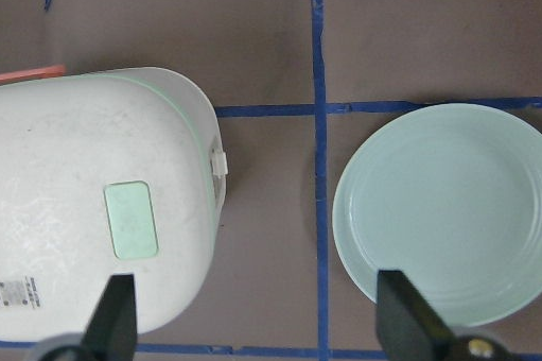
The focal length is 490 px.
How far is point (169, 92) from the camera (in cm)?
31.6
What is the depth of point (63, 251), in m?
0.29
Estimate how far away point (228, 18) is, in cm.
43.9
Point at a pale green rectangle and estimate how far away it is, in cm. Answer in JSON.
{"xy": [128, 203], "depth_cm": 27.9}
